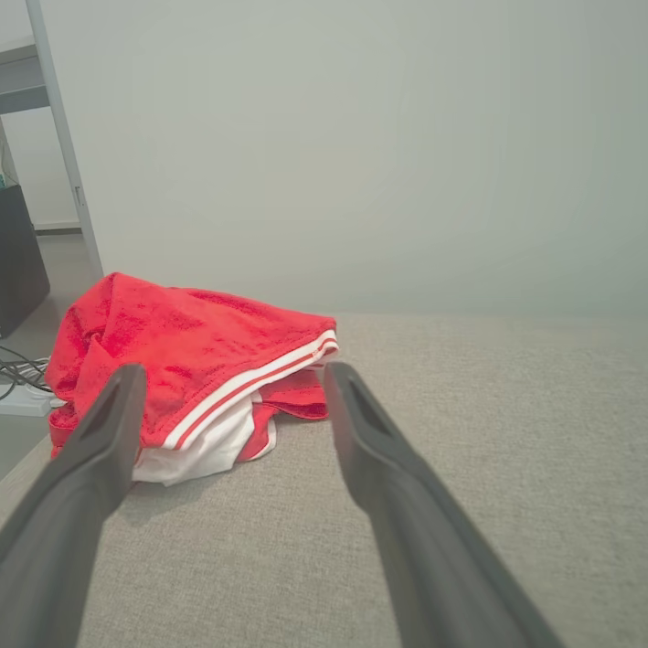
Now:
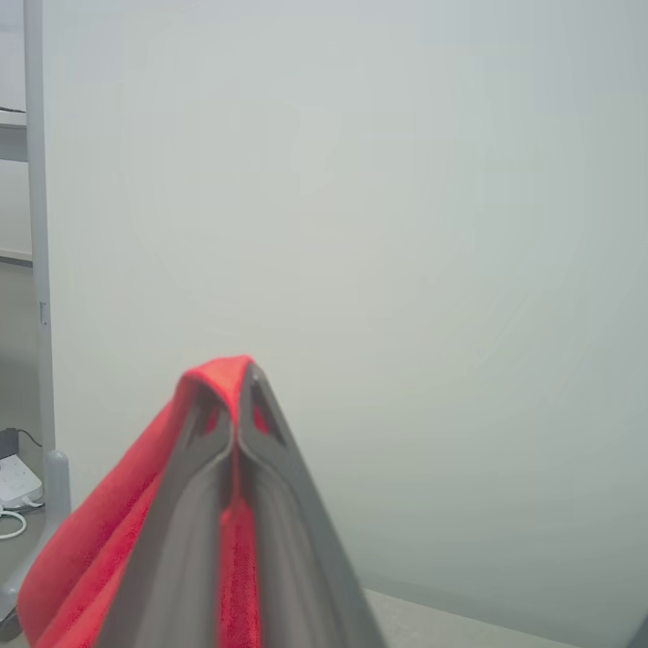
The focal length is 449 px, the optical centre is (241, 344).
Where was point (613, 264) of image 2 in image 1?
[508, 15]
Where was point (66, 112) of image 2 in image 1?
[58, 20]
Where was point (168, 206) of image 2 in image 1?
[148, 73]
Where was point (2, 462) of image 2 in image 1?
hidden
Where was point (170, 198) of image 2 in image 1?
[148, 66]
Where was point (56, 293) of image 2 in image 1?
[83, 174]
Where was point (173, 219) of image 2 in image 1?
[154, 83]
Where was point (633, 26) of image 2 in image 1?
out of view
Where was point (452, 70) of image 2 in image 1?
out of view
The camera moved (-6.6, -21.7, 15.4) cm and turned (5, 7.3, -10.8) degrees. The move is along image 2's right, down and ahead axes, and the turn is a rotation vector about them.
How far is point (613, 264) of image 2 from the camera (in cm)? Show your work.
In image 1: (508, 15)
Lens distortion: too large to triangulate
Depth ≈ 46.5 cm
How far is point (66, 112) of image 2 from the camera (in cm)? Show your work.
In image 1: (58, 20)
Lens distortion: too large to triangulate
Depth ≈ 52.4 cm
